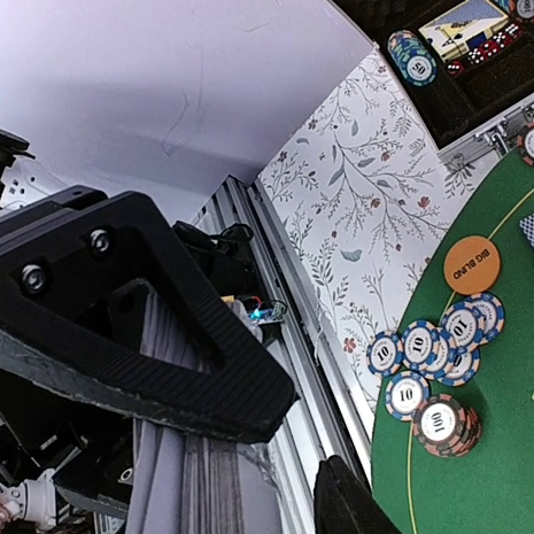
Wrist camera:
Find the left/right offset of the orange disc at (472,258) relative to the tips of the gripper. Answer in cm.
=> Right: 17.5 cm.
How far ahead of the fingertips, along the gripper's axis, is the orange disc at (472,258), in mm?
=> 190 mm.
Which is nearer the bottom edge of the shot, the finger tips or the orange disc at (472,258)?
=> The finger tips.
